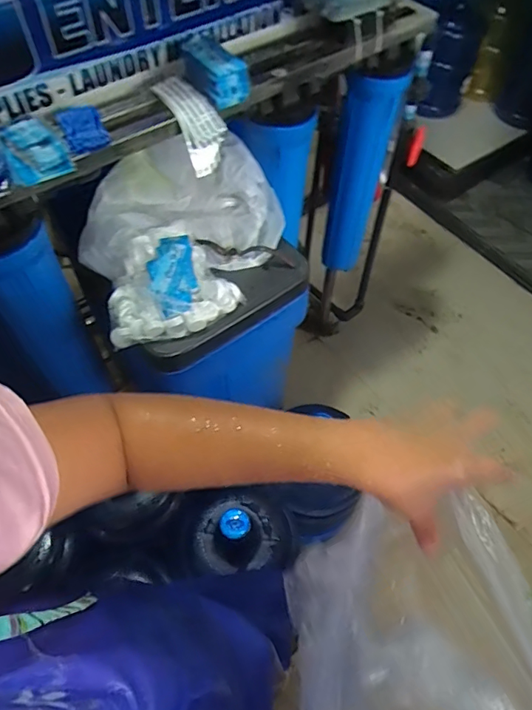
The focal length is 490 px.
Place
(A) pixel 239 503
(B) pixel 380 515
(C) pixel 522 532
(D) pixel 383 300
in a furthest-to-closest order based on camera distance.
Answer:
1. (D) pixel 383 300
2. (C) pixel 522 532
3. (A) pixel 239 503
4. (B) pixel 380 515

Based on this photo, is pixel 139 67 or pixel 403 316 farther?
pixel 403 316

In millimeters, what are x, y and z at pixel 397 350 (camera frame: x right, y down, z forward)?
(465, -14, 1743)

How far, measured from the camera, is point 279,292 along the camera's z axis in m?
0.82

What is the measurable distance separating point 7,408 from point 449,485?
31.2 centimetres

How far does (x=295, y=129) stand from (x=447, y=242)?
132.2 cm

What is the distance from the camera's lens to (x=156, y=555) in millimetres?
1019

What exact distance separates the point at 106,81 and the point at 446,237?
1574 millimetres

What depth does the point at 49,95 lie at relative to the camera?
68.0 cm

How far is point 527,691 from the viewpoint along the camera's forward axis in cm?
34.9

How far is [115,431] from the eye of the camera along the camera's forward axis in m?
0.37

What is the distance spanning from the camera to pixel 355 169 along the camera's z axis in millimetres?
1046

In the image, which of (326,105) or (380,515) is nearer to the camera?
(380,515)

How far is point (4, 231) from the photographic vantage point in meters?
0.63

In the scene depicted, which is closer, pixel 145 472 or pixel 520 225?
pixel 145 472

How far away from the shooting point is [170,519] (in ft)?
3.40

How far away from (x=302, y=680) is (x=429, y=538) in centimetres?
18.1

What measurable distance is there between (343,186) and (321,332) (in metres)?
0.67

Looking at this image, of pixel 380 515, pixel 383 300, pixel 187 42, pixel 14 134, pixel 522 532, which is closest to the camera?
pixel 380 515

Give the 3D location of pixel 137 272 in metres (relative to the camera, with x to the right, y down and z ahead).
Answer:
(-0.211, -0.135, 0.813)

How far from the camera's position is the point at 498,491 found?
138.5 centimetres

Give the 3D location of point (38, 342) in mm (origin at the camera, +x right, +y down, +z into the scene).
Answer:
(-405, -22, 881)

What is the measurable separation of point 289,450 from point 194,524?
0.73m
